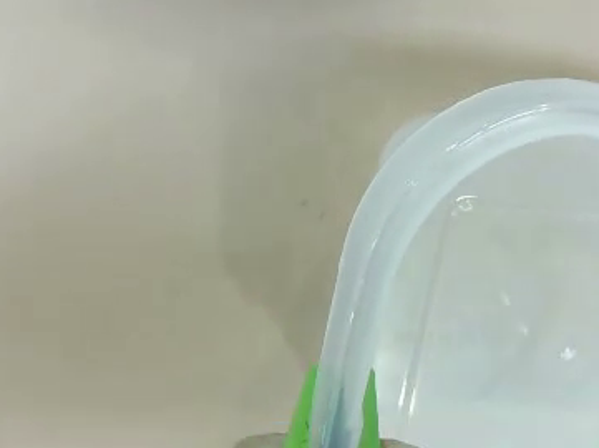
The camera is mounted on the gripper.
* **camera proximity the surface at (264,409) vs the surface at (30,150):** The surface at (30,150).
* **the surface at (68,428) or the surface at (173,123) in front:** The surface at (173,123).
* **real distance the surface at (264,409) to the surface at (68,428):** 3.9in.
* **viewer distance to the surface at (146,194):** 8.8in.
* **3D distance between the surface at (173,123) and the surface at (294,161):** 1.8in.
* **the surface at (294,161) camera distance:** 8.7in.
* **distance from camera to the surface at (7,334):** 9.7in.
